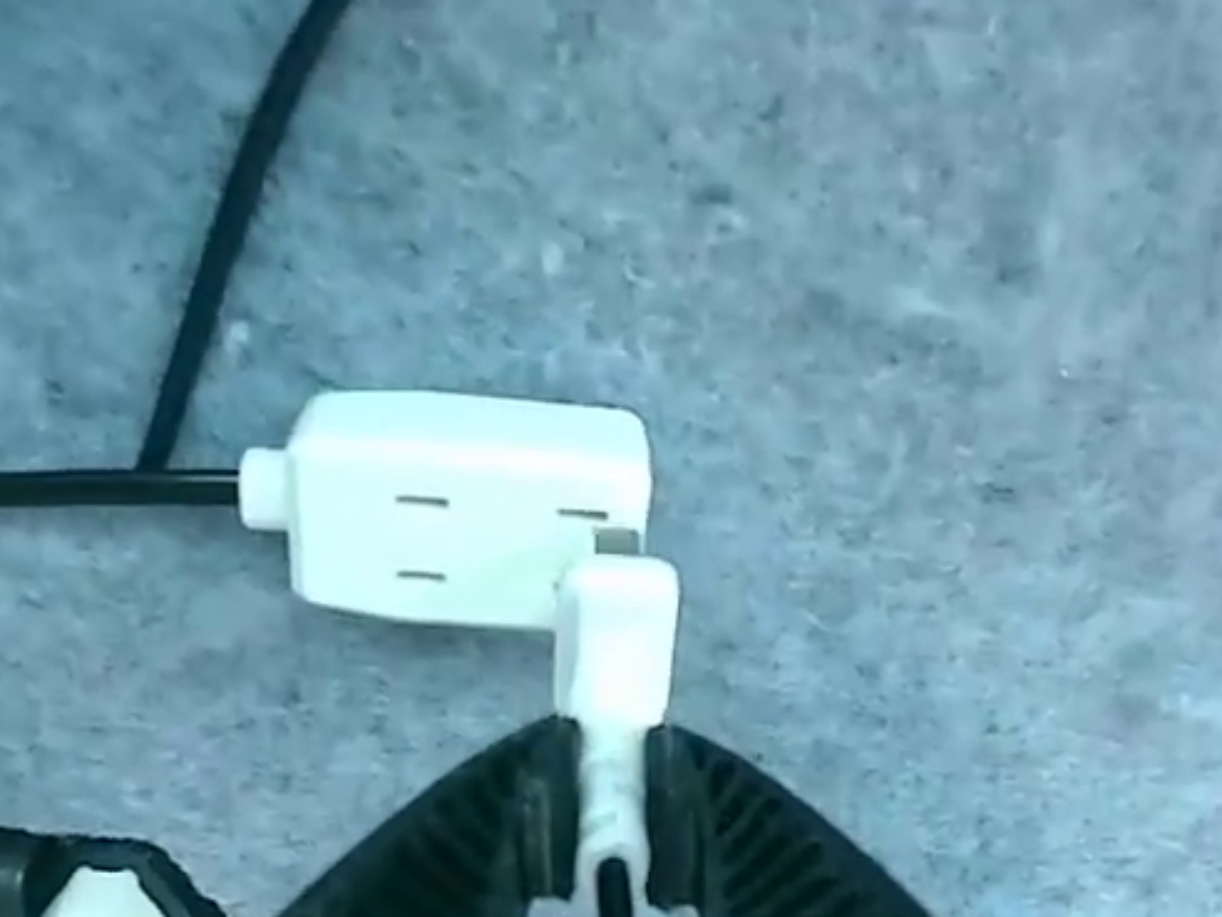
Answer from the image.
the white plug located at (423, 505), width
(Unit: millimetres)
33mm
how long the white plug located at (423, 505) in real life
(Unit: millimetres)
57mm
